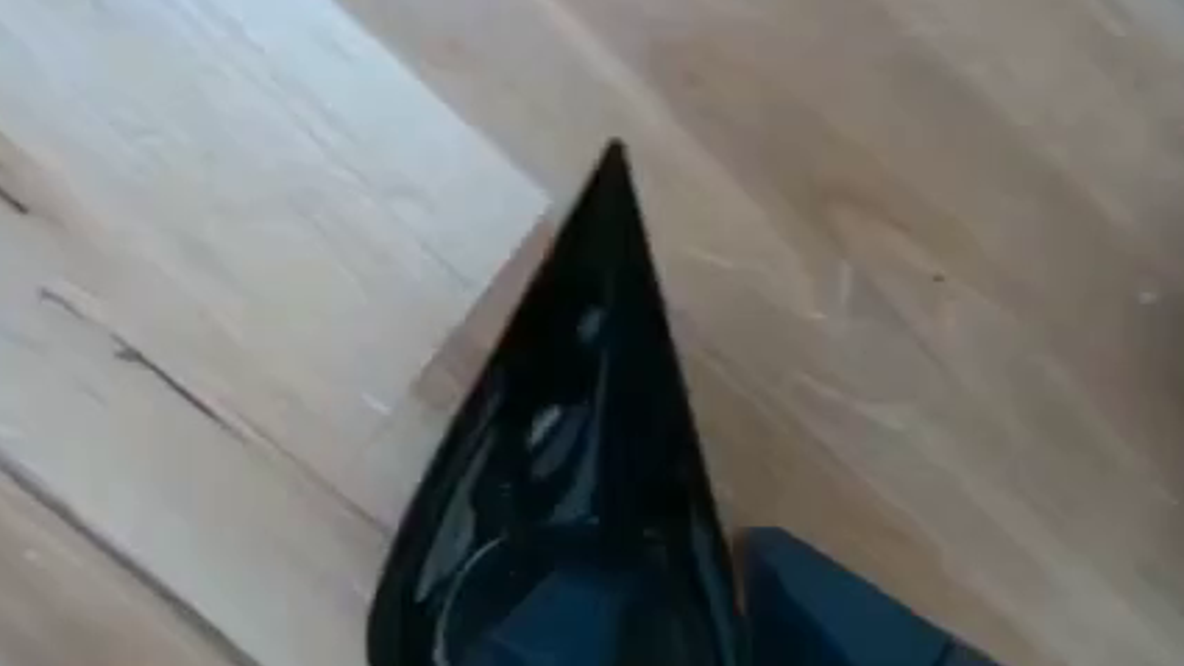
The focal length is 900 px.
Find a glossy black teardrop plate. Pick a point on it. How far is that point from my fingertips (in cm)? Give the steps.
Where the fingertips would meet: pixel (705, 557), depth ≈ 10.9 cm
Glossy black teardrop plate: pixel (564, 475), depth ≈ 9.6 cm
Forward = object depth − fingertip depth = 9.6 − 10.9 = -1.3 cm
Right of the fingertips ≈ -1.6 cm
Down from the fingertips ≈ -1.1 cm
Straight-line distance = √(forward² + right² + down²) = √((-1.3)² + (-1.6)² + (-1.1)²) = 2.3 cm
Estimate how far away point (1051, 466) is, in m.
0.095
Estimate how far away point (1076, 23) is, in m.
0.081
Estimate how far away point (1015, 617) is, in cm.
10.2
